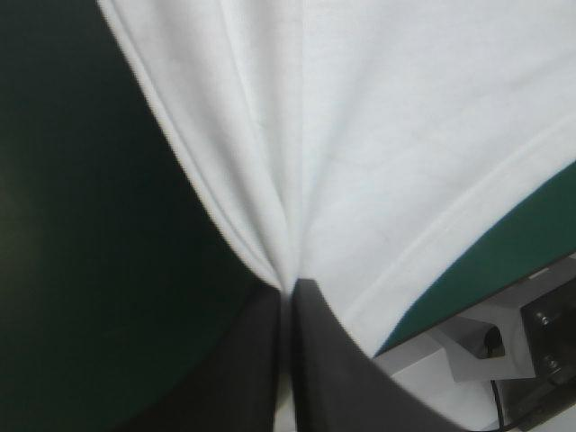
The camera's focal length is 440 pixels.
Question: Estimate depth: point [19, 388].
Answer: 6.6 inches

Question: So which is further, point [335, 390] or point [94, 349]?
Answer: point [94, 349]

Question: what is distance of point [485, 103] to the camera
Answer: 8.0 inches

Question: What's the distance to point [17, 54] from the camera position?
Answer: 5.6 inches

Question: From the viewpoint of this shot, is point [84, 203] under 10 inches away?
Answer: yes

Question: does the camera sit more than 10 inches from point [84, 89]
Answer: no

